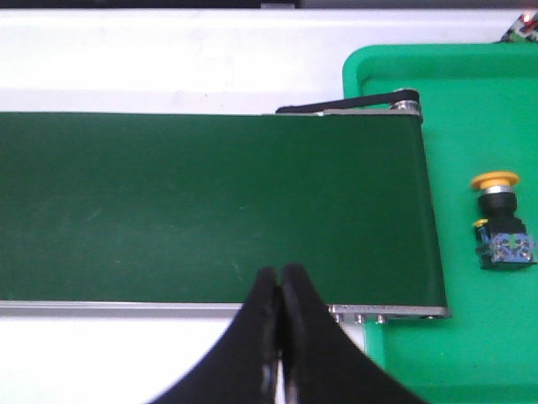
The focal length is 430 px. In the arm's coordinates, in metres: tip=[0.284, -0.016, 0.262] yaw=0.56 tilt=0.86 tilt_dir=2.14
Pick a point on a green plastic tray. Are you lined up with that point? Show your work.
Green plastic tray: at (493, 98)
Where the gripper would land if lowered vertically: (293, 379)
Error right in the image ≈ 0.203 m
Error up in the image ≈ 0.249 m
Image right, in the arm's axes = (cos(yaw), sin(yaw)) = (cos(0.56), sin(0.56)) = (0.847, 0.531)
Image up, in the arm's axes = (-sin(yaw), cos(yaw)) = (-0.531, 0.847)
Move = error right × image right + error up × image up = 0.203 × (0.847, 0.531) + 0.249 × (-0.531, 0.847) = (0.040, 0.319) m
Goal = tip + move = (0.284, -0.016) + (0.040, 0.319) = (0.324, 0.303) m
Distance to move = √(0.040² + 0.319²) = 0.321 m
Lined up (within 0.02 m)? 0.321 ≥ 0.02, so no
